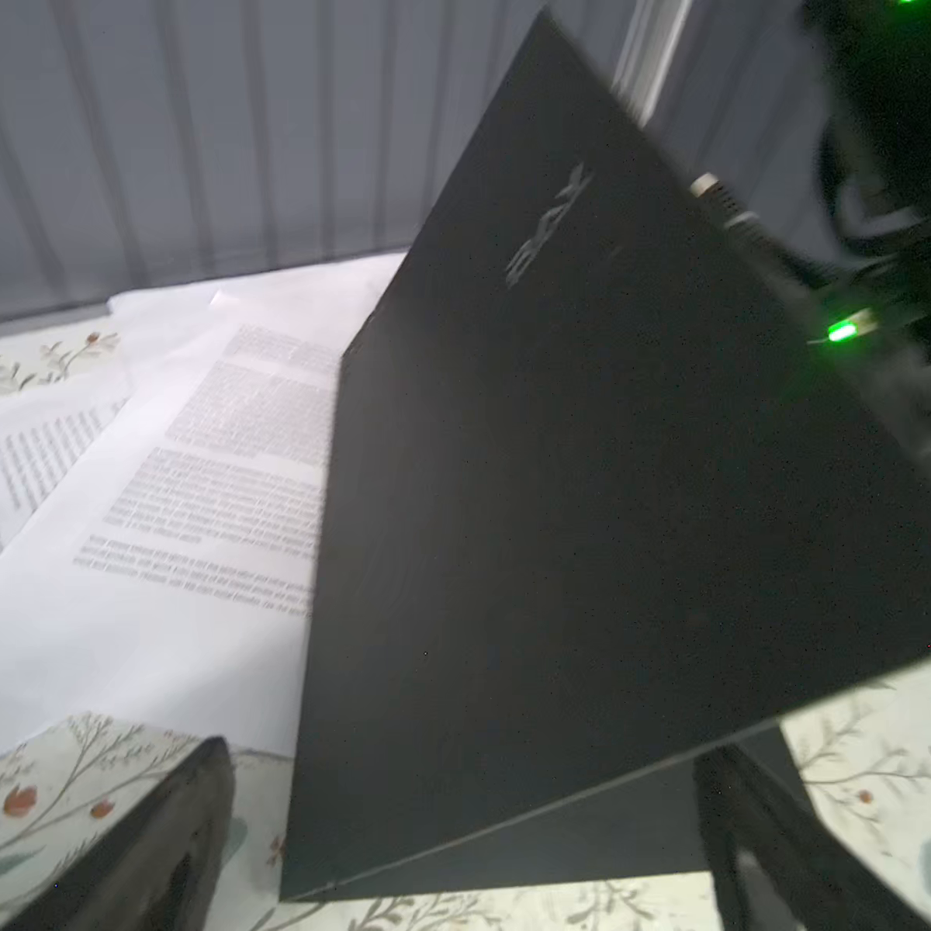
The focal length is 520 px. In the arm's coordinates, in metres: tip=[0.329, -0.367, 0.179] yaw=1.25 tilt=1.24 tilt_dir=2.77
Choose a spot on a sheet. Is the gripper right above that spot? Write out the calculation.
Sheet: at (144, 596)
Where the gripper would land: (419, 850)
Gap right in the image ~ -0.138 m
Gap up in the image ~ 0.113 m
Image right, in the arm's axes = (cos(yaw), sin(yaw)) = (cos(1.25), sin(1.25)) = (0.315, 0.949)
Image up, in the arm's axes = (-sin(yaw), cos(yaw)) = (-0.949, 0.315)
Move = gap right * image right + gap up * image up = -0.138 * (0.315, 0.949) + 0.113 * (-0.949, 0.315) = (-0.151, -0.095) m
New position = tip + move = (0.329, -0.367) + (-0.151, -0.095) = (0.178, -0.462) m
Distance to move = sqrt((-0.151)**2 + (-0.095)**2) = 0.178 m
Lined up (within 0.02 m)? 0.178 >= 0.02, so no
